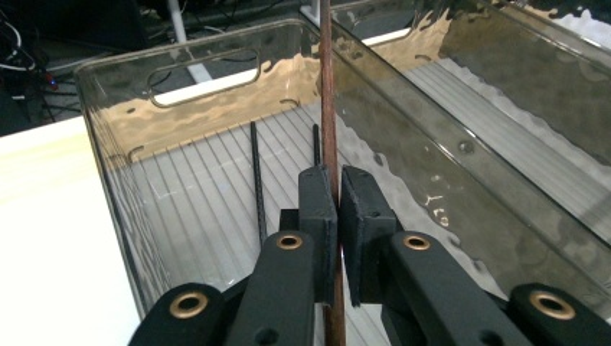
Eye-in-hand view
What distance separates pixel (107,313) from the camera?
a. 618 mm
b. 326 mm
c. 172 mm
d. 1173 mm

c. 172 mm

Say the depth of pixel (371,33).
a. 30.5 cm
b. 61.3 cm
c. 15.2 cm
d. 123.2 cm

a. 30.5 cm

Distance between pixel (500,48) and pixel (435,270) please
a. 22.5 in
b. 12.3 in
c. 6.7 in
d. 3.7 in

b. 12.3 in

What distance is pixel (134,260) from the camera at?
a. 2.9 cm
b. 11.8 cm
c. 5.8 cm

b. 11.8 cm

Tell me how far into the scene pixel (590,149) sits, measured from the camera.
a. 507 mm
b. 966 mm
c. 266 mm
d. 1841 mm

c. 266 mm

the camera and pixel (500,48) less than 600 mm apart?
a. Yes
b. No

a. Yes

